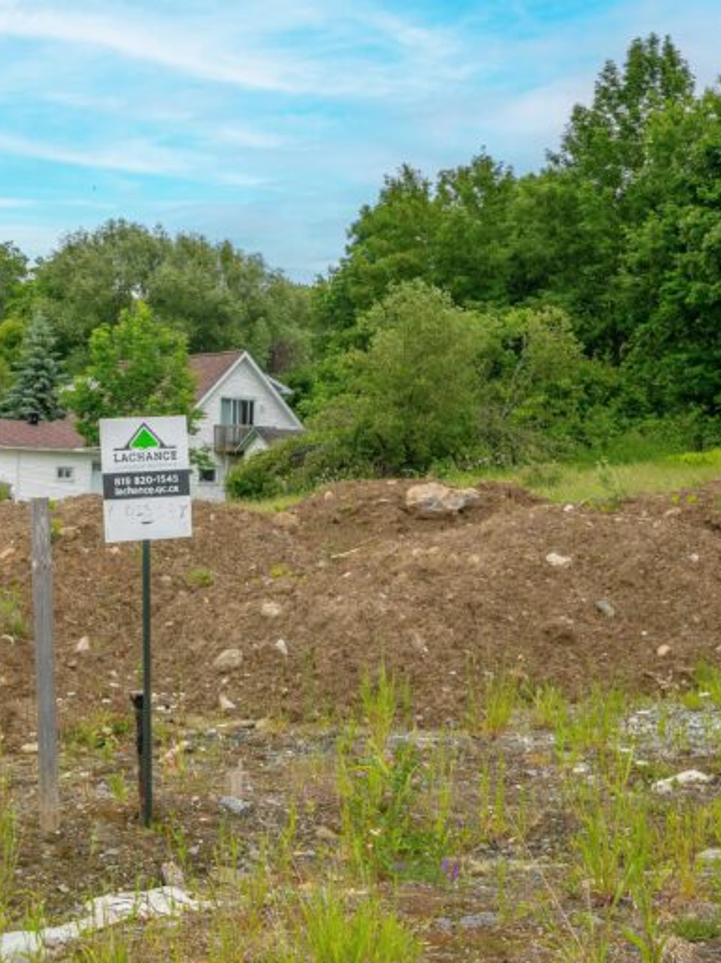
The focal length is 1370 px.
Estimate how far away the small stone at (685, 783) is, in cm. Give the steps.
Edge pixels: (651, 788), (712, 776)
Real size ≈ 31.4 cm
Apparent size = √((712 - 651)² + (788 - 776)²) = 62 px
Depth = focal length · real size / apparent size = 1370 · 31.4 / 62 = 693.8 cm
